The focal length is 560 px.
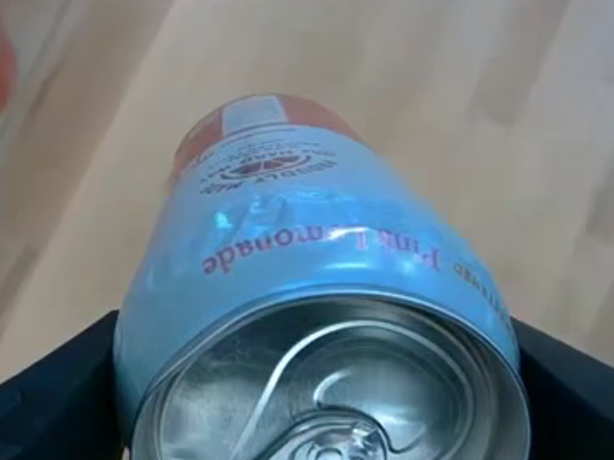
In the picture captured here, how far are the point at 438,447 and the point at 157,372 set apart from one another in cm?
4.7

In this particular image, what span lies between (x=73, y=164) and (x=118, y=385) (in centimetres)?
32.8

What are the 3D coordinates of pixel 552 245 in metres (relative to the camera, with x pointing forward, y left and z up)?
(0.494, -0.202, -0.013)

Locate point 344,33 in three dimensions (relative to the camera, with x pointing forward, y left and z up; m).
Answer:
(0.434, -0.027, 0.150)

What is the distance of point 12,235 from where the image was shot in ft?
1.17

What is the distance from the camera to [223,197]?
0.324ft

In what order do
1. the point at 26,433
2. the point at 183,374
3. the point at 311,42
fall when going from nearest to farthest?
the point at 26,433 < the point at 183,374 < the point at 311,42

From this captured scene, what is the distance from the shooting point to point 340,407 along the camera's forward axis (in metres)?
0.09

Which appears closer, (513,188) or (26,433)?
(26,433)

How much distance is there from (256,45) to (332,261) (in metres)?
0.36

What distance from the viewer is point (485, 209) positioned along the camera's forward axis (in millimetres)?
473

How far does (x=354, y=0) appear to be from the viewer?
0.44m

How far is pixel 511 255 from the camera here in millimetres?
481

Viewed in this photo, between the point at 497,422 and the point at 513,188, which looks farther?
the point at 513,188

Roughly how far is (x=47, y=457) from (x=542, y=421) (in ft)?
0.20

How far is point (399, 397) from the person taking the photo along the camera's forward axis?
8.8cm

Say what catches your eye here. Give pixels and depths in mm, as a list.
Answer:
- pale blue can [323, 371]: 85 mm

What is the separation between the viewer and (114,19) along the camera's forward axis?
0.38 m
